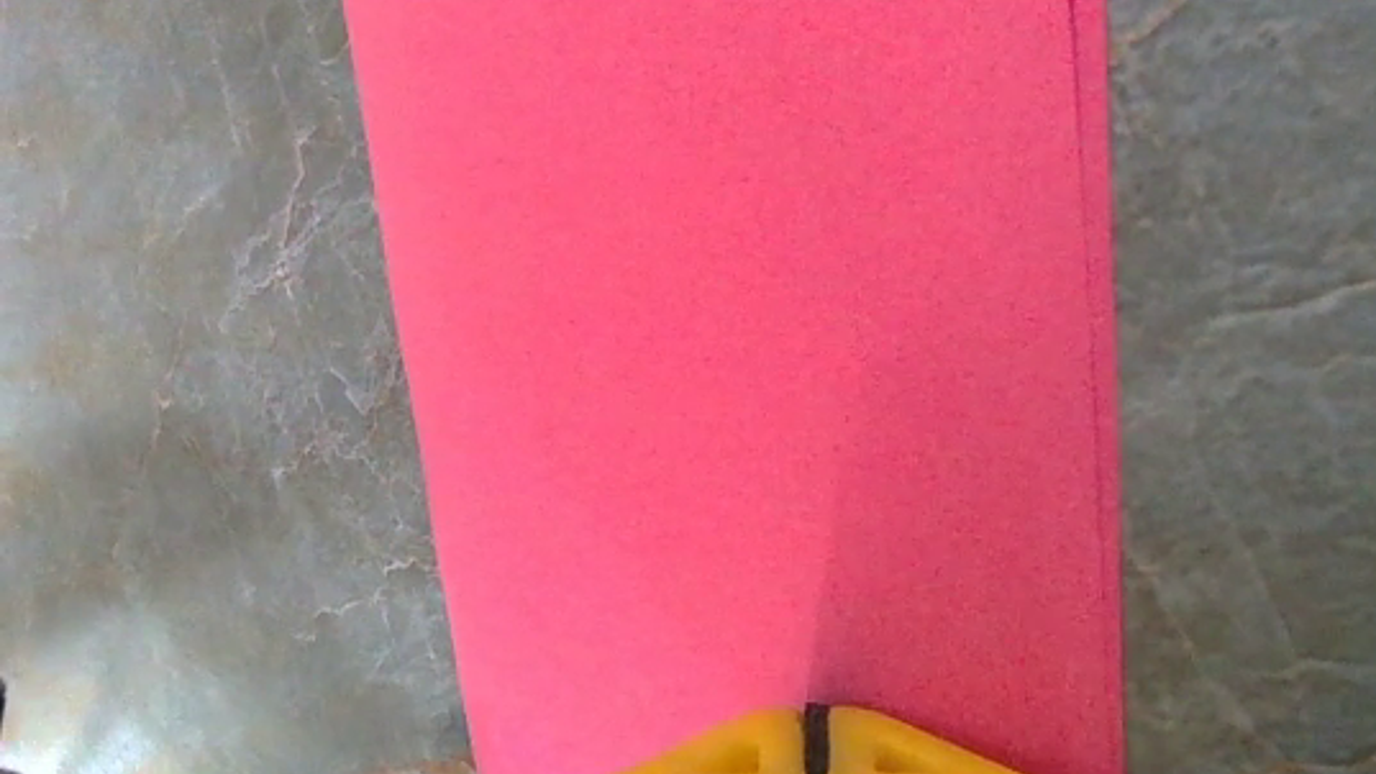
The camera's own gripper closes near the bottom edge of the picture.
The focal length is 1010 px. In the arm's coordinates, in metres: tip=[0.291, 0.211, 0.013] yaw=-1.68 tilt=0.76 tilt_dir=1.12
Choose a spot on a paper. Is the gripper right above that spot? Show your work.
Paper: pixel (731, 60)
Spot straight below the gripper: (840, 756)
Gap right in the picture ~ -0.013 m
Gap up in the picture ~ 0.063 m
Picture right, in the arm's axes = (cos(yaw), sin(yaw)) = (cos(-1.68), sin(-1.68)) = (-0.109, -0.994)
Picture up, in the arm's axes = (-sin(yaw), cos(yaw)) = (0.994, -0.109)
Move = gap right * picture right + gap up * picture up = -0.013 * (-0.109, -0.994) + 0.063 * (0.994, -0.109) = (0.064, 0.006) m
Goal = tip + move = (0.291, 0.211) + (0.064, 0.006) = (0.355, 0.217) m
Length of the move = sqrt(0.064**2 + 0.006**2) = 0.064 m
Lined up (within 0.02 m)? 0.064 >= 0.02, so no
